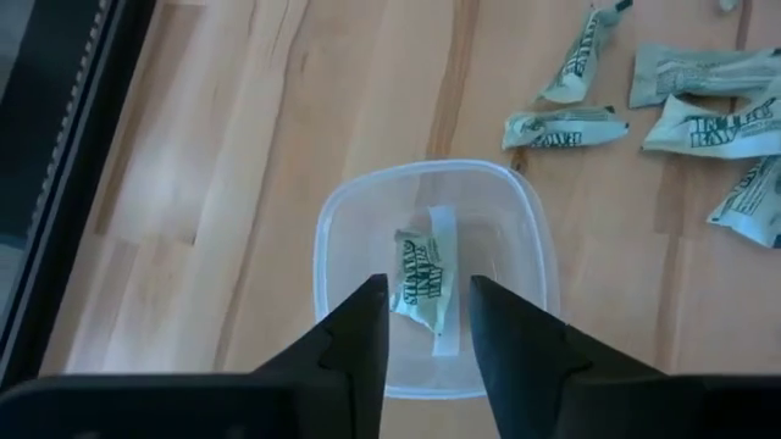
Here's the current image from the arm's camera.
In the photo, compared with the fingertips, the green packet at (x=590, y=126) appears higher.
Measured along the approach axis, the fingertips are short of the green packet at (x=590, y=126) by 8cm.
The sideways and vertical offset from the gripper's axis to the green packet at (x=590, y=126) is 8cm right and 4cm up.
